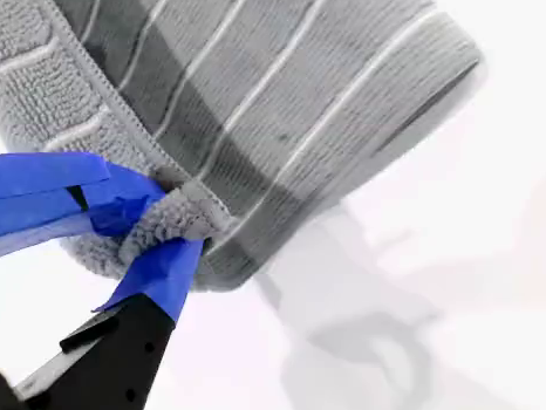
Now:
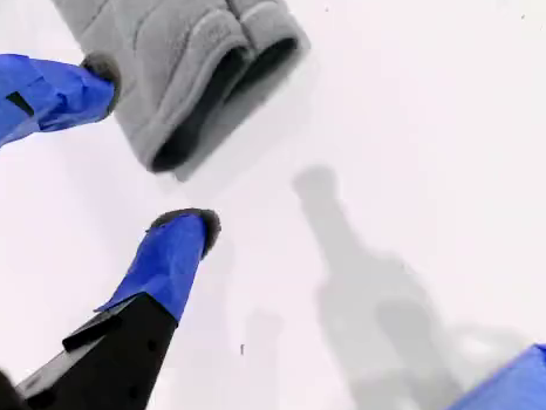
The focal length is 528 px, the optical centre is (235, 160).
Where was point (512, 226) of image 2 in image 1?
out of view
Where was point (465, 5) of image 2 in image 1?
out of view
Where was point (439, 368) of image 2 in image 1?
out of view
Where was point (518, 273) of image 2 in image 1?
out of view
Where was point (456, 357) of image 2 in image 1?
out of view
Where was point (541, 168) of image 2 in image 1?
out of view
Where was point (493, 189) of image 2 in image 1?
out of view
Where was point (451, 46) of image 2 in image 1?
out of view
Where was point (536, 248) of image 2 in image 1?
out of view
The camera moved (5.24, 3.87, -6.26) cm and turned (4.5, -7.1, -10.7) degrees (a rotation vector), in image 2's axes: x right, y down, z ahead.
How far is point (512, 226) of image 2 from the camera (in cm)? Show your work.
Same point in image 1: out of view, so can't triangulate
Depth by eye ≈ 17.4 cm
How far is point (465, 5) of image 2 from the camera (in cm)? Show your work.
Same point in image 1: out of view, so can't triangulate
Depth by eye ≈ 18.0 cm
